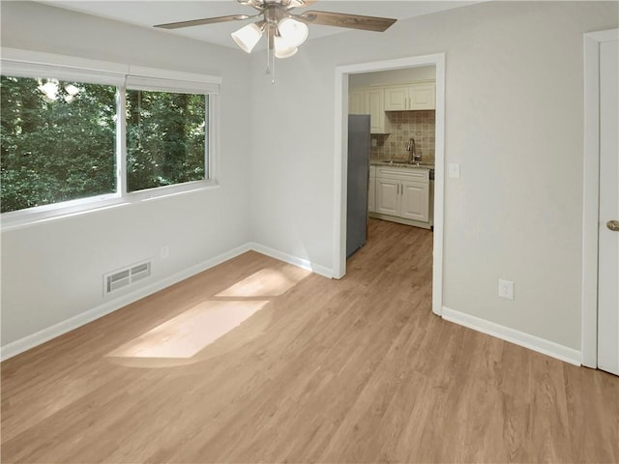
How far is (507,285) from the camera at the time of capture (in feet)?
9.39

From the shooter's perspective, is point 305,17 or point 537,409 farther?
point 537,409

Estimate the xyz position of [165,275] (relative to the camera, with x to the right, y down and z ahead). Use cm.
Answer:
(-144, 43, 388)

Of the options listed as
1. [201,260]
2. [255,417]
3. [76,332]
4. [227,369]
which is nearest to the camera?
[255,417]

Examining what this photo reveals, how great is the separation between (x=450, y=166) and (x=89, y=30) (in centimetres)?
299

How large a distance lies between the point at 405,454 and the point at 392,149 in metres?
5.45

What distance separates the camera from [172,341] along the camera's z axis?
9.43 ft

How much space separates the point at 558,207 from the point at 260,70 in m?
3.37

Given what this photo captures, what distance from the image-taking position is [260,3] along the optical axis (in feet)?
5.70

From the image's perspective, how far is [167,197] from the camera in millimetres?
3809

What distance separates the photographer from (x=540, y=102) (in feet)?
8.36

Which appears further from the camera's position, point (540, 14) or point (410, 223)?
point (410, 223)

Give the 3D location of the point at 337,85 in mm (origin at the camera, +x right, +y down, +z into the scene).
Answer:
(264, -1406, 3701)

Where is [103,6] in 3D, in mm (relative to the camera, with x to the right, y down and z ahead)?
(-1482, -1621, 2770)

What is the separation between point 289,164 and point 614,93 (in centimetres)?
286

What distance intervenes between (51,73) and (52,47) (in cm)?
18

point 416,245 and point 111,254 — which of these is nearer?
point 111,254

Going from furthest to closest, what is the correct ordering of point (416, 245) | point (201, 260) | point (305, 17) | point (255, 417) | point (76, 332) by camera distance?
point (416, 245)
point (201, 260)
point (76, 332)
point (255, 417)
point (305, 17)

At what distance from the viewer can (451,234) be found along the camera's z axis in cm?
312

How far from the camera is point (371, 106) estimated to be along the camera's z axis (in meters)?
6.42

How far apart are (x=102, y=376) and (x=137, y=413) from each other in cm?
49

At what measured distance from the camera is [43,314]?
9.42 ft

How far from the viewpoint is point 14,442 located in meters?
1.95
